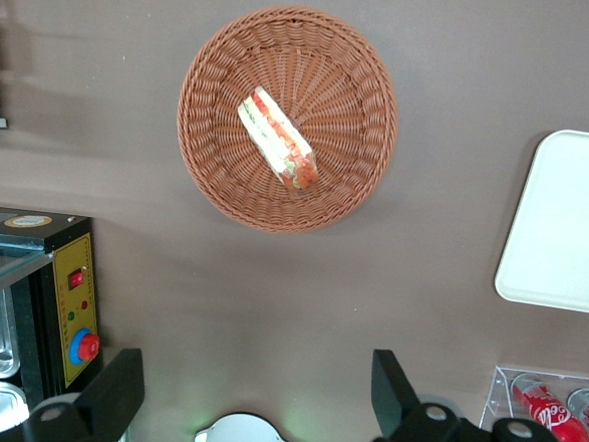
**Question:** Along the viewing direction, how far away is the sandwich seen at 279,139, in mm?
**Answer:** Approximately 478 mm.

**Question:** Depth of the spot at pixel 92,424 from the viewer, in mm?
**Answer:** Approximately 110 mm.

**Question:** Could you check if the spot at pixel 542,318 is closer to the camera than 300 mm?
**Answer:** No.

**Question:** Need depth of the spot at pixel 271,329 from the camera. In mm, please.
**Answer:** Approximately 671 mm.

